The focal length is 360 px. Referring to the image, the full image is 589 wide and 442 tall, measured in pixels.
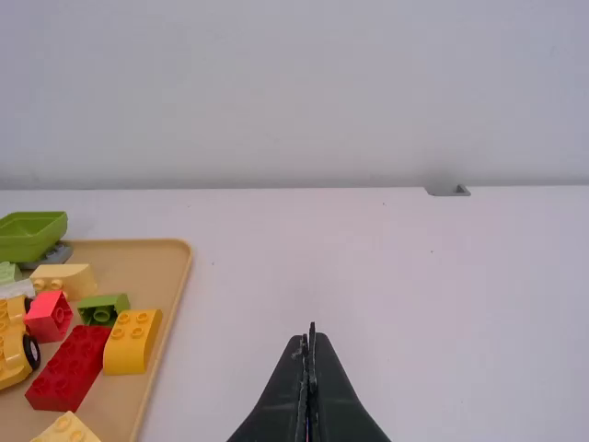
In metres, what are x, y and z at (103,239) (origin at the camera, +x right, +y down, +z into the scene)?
(-0.234, 0.018, 0.421)

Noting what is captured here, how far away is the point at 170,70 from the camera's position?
0.491 meters

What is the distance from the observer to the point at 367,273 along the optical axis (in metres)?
0.392

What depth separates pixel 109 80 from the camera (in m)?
0.494

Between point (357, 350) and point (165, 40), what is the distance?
1.480ft

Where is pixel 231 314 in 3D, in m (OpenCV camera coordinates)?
(-0.068, 0.086, 0.342)

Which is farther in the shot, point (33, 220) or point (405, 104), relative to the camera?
point (405, 104)

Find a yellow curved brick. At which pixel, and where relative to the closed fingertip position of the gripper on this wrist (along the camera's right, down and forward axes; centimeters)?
(132,343), offset (-13.8, 6.1, 19.3)

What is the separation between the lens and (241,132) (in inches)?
21.34

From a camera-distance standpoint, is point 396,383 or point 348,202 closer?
point 396,383

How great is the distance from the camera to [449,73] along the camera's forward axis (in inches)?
20.17

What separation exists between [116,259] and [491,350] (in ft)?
1.289

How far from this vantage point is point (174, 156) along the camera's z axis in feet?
1.826

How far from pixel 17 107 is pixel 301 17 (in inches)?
16.51

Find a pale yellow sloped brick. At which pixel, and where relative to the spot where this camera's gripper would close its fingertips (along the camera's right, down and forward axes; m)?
(67, 277), offset (-0.227, 0.017, 0.249)

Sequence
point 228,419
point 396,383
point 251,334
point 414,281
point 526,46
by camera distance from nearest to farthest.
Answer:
point 228,419 → point 396,383 → point 251,334 → point 414,281 → point 526,46

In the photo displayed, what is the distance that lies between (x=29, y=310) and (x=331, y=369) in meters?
0.340

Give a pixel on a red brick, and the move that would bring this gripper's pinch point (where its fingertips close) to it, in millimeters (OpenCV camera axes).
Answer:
[71, 367], offset (-177, 75, 176)

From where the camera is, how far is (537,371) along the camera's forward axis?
0.294 metres

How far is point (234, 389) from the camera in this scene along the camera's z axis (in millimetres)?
279
